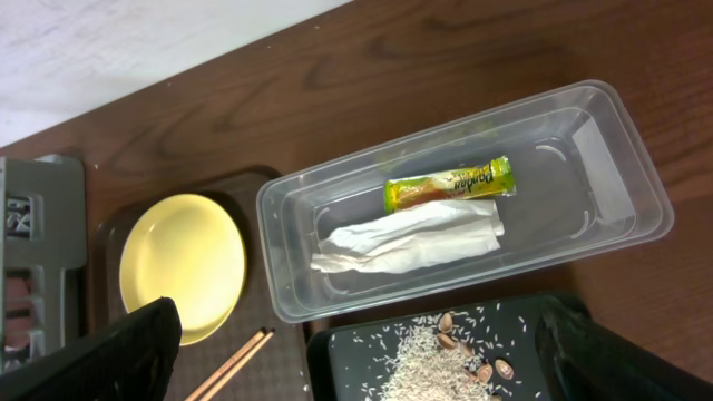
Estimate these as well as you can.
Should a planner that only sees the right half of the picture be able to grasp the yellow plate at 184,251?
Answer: no
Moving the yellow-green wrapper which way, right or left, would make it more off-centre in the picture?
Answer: right
